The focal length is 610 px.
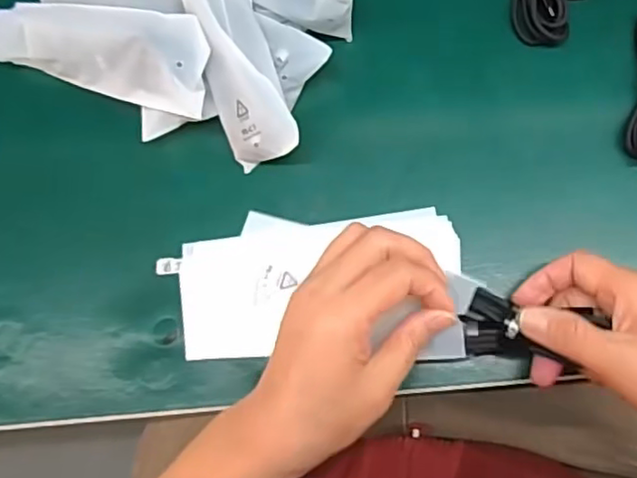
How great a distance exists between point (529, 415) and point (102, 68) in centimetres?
36.5

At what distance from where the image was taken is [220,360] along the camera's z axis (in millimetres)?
397

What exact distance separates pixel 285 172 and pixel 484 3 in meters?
0.196

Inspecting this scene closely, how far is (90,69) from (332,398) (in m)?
0.266

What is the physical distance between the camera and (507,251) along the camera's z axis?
384 mm

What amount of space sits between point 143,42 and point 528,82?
255 millimetres

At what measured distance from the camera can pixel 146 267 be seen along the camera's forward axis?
0.417 m

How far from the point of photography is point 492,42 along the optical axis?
419mm

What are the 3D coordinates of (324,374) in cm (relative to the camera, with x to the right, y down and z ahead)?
(0.5, 6.2, 30.6)

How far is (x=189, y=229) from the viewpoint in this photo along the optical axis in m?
0.416

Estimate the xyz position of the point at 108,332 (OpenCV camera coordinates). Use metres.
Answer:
(-0.122, 0.053, 0.413)

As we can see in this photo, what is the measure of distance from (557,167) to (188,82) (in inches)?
9.63

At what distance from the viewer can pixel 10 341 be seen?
422 mm

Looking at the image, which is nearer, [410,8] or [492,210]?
[492,210]

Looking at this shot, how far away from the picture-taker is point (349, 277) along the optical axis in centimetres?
31.7

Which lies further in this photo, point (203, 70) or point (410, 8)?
point (410, 8)

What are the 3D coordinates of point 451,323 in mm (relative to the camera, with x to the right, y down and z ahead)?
(72, 44, 327)

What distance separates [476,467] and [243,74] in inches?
10.67

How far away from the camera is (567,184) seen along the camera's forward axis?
386mm

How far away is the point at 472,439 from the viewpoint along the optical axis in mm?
406
